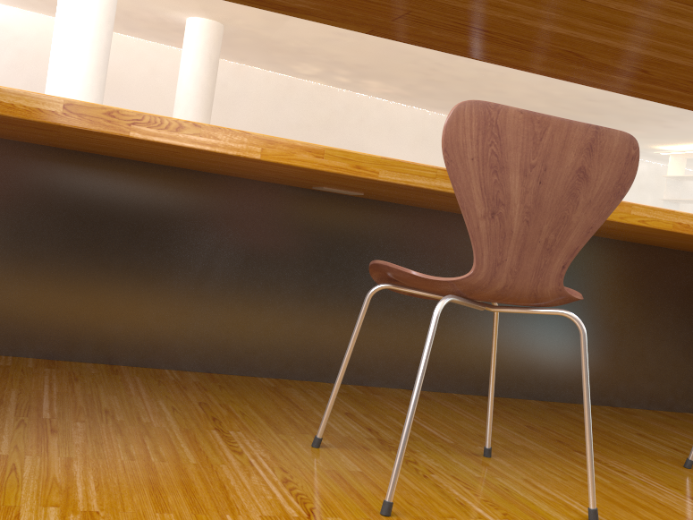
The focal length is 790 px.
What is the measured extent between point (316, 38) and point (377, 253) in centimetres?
702

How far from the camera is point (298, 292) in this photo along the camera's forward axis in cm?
230

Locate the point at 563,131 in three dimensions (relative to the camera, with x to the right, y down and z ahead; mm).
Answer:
(367, -218, 1357)

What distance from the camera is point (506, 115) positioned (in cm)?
132

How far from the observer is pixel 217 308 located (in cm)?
222

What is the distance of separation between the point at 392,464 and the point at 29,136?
1070 millimetres

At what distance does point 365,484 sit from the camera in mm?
1448

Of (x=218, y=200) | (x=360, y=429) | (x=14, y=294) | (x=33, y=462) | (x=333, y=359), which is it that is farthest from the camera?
(x=333, y=359)

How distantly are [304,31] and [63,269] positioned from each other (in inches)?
281

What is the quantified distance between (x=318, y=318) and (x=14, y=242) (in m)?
0.87

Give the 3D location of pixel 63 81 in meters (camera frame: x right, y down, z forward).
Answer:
(-2.09, -1.31, 5.72)

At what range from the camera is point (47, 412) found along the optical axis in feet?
5.18

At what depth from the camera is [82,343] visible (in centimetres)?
210

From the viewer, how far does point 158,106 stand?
10.2 metres

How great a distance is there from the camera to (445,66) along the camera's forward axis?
9247mm

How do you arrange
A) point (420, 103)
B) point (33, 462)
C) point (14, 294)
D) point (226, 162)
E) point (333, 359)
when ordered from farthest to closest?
1. point (420, 103)
2. point (333, 359)
3. point (14, 294)
4. point (226, 162)
5. point (33, 462)

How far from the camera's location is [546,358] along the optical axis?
2621mm

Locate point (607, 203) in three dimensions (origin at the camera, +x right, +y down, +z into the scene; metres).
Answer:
(0.46, -0.10, 1.43)

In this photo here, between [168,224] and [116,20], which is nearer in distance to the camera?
[168,224]

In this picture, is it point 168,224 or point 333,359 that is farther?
point 333,359

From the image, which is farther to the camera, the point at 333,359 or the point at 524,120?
the point at 333,359

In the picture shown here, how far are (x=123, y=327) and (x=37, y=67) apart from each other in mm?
8611

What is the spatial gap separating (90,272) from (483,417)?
1.14m
